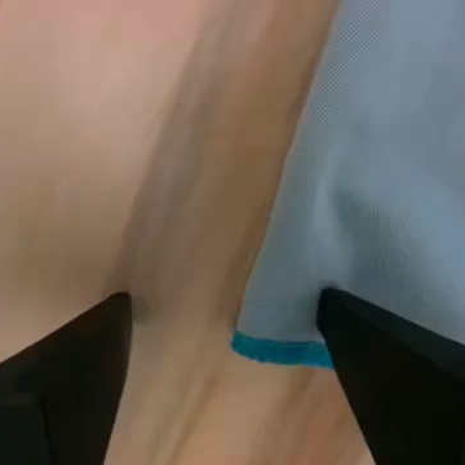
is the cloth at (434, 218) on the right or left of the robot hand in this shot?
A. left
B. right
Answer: B
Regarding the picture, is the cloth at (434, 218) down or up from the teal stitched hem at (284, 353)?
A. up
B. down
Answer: A
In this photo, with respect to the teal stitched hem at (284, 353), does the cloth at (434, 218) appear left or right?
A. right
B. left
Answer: A
